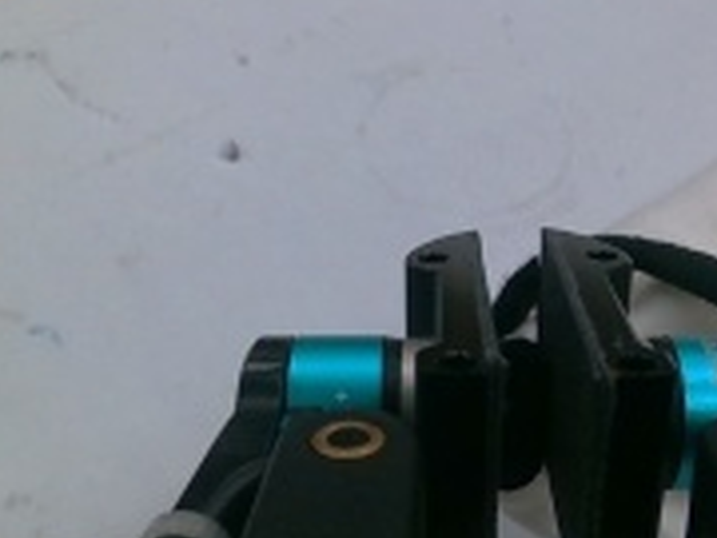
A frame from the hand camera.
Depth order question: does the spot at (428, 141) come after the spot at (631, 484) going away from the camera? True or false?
true
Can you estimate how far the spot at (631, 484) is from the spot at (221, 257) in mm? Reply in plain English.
Going straight from the spot at (221, 257) to the spot at (631, 484) covers 122 mm.
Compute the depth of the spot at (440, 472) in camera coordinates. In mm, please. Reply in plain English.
From where the picture was taken, the spot at (440, 472) is about 82 mm away.
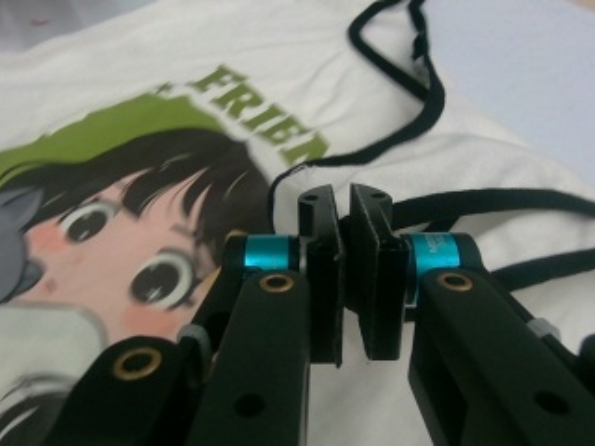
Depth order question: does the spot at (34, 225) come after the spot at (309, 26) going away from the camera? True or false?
false
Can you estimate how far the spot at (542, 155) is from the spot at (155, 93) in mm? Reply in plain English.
Going straight from the spot at (155, 93) to the spot at (542, 155) covers 208 mm.
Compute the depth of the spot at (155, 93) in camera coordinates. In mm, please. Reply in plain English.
From where the picture was taken, the spot at (155, 93) is about 225 mm away.
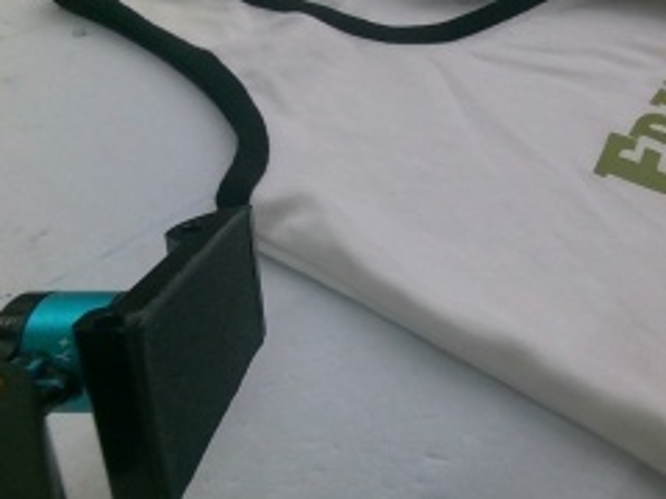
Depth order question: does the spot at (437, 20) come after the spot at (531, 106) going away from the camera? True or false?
true
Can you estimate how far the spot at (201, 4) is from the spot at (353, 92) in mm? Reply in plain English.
Going straight from the spot at (353, 92) to the spot at (201, 4) covers 94 mm.
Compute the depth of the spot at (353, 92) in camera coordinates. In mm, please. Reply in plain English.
From where the picture was taken, the spot at (353, 92) is about 213 mm away.
